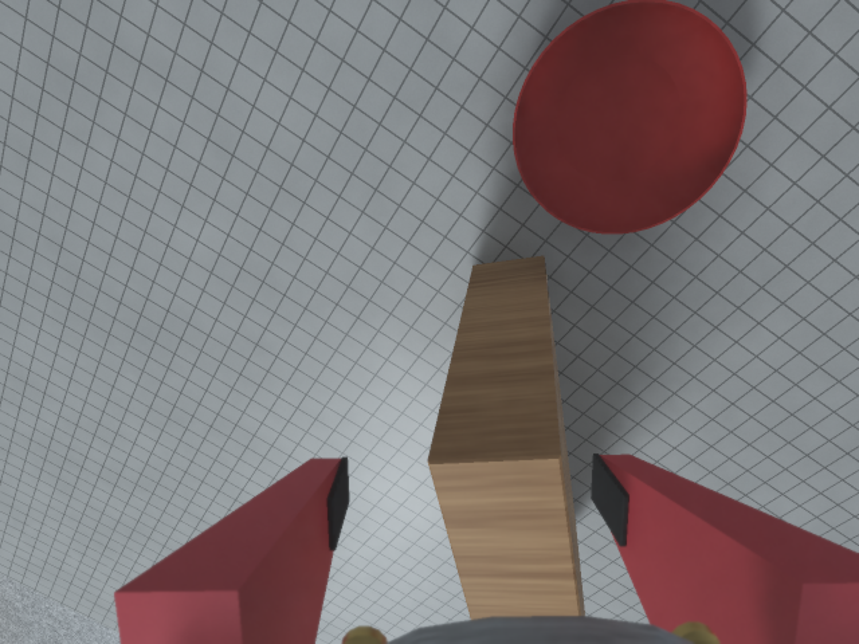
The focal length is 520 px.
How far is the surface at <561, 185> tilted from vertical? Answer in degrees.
58°

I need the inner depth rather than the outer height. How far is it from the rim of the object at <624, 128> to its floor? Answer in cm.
2.2 cm

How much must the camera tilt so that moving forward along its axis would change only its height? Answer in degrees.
30°

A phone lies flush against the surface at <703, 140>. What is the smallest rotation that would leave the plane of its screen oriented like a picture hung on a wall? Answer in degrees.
54°

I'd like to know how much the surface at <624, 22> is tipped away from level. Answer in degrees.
40°

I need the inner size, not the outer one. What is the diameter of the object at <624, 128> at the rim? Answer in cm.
9.5 cm

